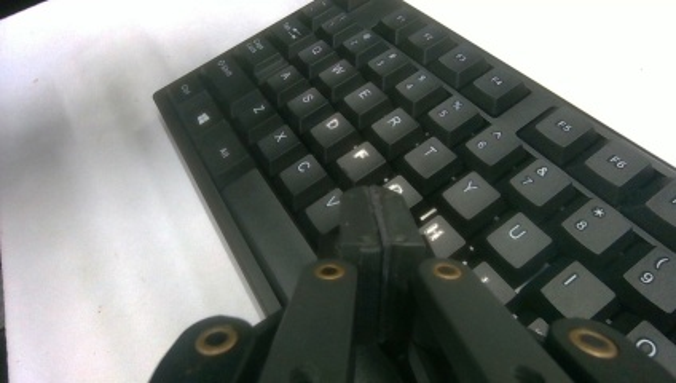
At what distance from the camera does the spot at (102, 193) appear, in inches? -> About 6.3in.
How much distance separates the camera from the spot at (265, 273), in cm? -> About 11.2cm.
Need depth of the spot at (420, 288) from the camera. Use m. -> About 0.064m.
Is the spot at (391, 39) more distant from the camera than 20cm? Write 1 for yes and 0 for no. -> 0
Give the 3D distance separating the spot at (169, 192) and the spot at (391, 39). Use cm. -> About 12.0cm.
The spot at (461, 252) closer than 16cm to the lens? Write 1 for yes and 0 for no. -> 1
